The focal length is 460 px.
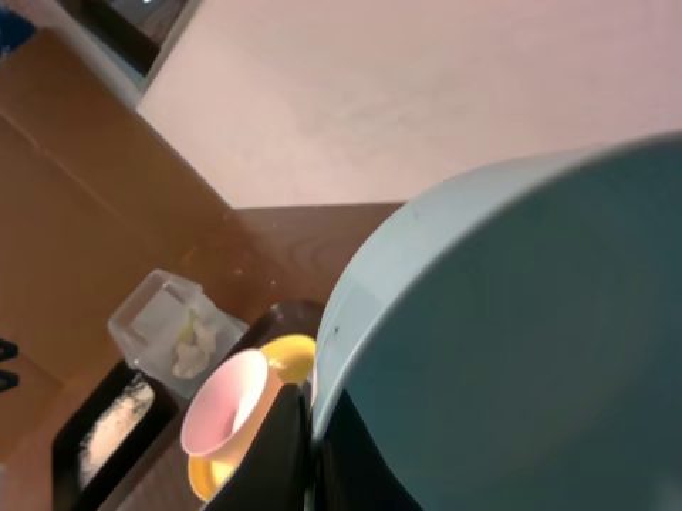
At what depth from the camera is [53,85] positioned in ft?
3.368

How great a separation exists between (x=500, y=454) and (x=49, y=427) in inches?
44.50

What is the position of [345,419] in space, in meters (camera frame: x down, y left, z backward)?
(0.029, -0.001, -0.081)

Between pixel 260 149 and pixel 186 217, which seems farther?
pixel 186 217

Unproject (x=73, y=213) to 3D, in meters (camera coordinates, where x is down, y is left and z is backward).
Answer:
(-0.102, 0.649, -1.062)

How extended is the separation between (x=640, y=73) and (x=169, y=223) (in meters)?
1.078

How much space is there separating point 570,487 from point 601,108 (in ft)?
0.990

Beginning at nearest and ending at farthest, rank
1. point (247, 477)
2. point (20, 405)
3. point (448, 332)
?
point (247, 477) → point (448, 332) → point (20, 405)

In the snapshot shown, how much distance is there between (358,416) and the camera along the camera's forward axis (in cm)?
8.3

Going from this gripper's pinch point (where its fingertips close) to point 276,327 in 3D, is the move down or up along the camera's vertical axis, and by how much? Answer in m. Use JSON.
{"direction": "down", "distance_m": 0.059}

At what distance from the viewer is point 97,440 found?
70.9cm

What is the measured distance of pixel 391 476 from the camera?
0.064m

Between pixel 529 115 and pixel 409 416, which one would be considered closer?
pixel 409 416

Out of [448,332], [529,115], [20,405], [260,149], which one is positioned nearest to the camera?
[448,332]

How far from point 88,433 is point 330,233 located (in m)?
0.536

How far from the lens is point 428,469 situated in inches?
4.86

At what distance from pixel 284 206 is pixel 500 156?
570 mm

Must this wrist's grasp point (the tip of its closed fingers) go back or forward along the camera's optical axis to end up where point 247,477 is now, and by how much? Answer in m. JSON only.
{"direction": "back", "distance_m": 0.034}

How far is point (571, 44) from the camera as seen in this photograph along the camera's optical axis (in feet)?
1.065

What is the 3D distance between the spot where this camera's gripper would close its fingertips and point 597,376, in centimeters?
7.9

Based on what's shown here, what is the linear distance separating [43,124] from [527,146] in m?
1.075

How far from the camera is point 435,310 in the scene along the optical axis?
0.356 ft

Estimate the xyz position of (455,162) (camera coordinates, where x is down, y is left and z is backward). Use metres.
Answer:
(-0.098, -0.119, -0.495)

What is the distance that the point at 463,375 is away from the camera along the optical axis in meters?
0.119

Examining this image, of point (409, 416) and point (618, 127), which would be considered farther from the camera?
point (618, 127)

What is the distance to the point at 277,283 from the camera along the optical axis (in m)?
0.709

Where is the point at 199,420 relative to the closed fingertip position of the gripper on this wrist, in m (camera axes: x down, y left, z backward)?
(0.141, 0.142, -0.384)
